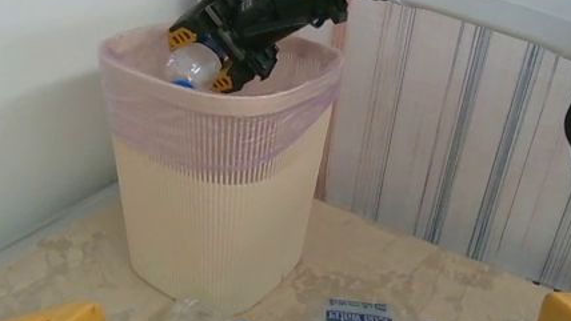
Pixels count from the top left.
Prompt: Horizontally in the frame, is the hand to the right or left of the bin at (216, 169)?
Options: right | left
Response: right

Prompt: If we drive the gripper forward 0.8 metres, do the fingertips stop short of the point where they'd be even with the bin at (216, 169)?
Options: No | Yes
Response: No

